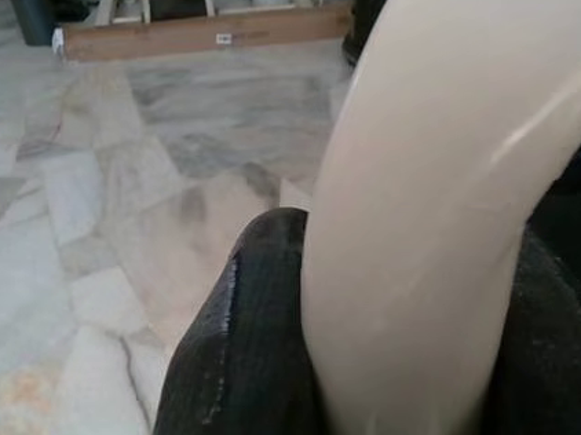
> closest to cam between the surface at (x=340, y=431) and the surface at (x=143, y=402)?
Should be the surface at (x=340, y=431).
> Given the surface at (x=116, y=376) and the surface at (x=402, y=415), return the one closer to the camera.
The closer one is the surface at (x=402, y=415).
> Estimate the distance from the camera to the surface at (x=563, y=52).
Depth: 79mm.
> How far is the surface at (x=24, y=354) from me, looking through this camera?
Depth: 1000mm.
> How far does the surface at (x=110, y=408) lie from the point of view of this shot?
910mm from the camera.
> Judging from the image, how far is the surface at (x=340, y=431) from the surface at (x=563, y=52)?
It's about 60mm.
